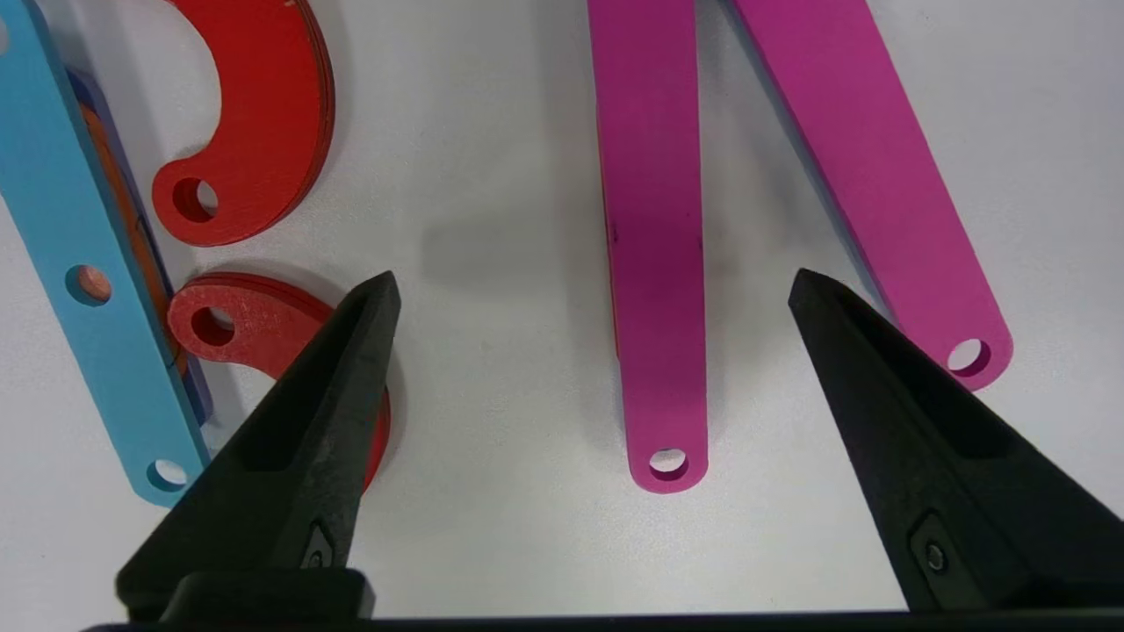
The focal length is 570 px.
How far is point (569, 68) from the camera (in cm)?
12.0
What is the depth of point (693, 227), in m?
0.12
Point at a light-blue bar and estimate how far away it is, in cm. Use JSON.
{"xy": [78, 262], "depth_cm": 12.2}
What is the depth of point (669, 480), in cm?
14.4
